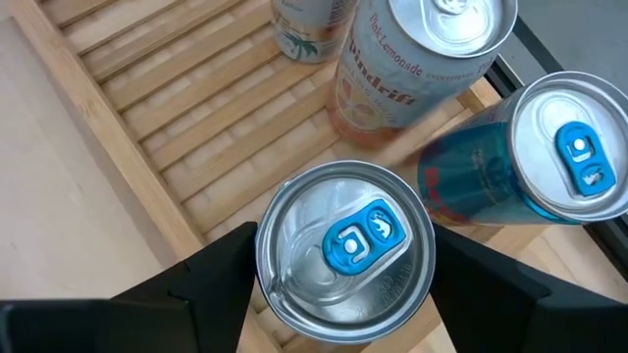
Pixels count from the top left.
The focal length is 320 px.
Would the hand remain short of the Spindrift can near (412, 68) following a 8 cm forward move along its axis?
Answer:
no
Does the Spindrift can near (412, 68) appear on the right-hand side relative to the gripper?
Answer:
yes
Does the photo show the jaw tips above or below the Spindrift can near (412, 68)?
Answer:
below
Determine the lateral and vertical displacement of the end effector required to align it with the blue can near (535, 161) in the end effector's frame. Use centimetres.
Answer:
6.4 cm to the right, then 2.4 cm up
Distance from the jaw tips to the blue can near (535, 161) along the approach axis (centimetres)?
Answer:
0.5 cm
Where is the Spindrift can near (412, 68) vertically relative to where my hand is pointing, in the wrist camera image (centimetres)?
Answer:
5.2 cm up
